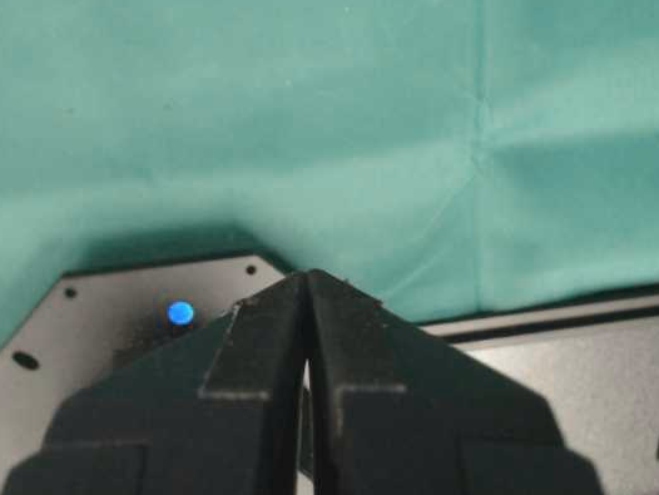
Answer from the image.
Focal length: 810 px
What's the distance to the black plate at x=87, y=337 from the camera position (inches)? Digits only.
13.8
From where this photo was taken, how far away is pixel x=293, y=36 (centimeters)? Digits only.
33.7
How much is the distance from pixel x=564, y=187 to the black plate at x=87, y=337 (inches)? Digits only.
9.2
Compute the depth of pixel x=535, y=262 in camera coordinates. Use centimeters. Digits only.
41.3
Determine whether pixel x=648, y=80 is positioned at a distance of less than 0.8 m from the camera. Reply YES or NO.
YES
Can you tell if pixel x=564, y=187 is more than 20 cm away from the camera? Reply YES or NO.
YES
